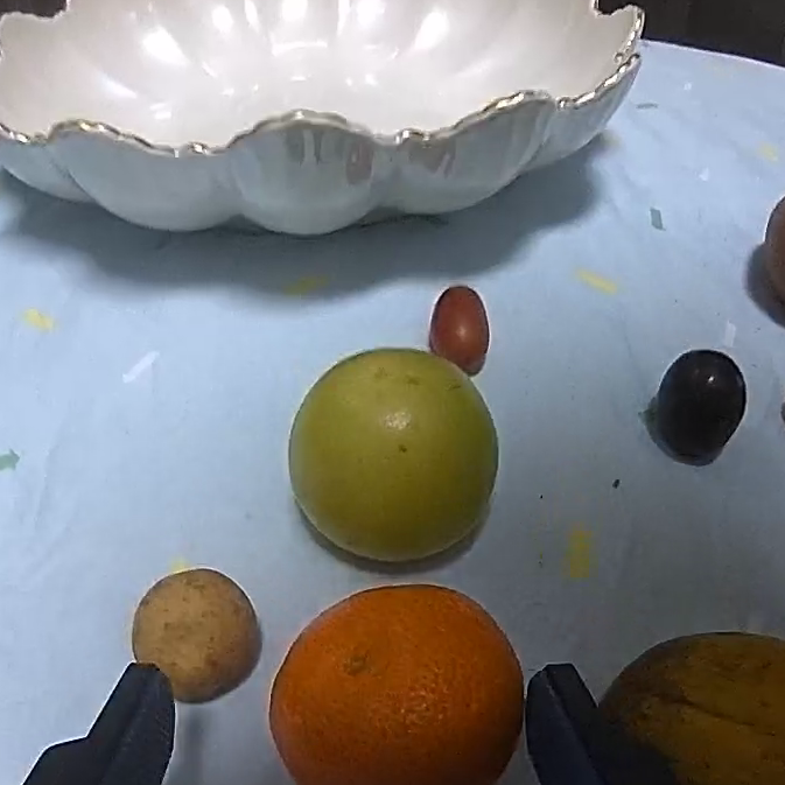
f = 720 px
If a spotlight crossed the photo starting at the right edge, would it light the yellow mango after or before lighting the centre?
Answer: before
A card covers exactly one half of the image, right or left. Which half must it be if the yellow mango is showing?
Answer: left
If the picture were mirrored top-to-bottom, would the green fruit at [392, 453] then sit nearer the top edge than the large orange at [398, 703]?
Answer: no
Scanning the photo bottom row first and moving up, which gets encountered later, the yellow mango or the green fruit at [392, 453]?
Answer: the green fruit
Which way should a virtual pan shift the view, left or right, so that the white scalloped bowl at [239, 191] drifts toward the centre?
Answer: left
